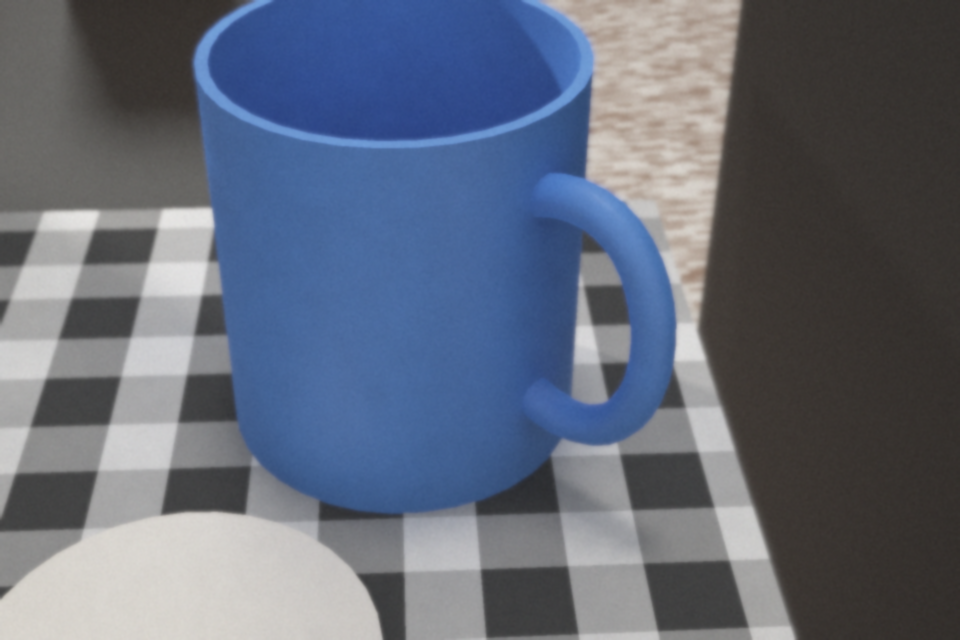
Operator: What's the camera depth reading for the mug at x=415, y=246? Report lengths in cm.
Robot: 28.6 cm.
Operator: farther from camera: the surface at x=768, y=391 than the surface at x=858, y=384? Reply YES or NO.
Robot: YES.
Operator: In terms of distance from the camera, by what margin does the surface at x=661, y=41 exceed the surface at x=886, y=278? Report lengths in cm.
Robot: 162.1 cm.
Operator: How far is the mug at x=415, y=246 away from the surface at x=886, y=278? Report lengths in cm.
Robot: 58.0 cm.
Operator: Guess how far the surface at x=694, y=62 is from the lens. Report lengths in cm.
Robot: 235.8 cm.
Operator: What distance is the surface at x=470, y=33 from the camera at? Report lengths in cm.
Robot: 34.8 cm.
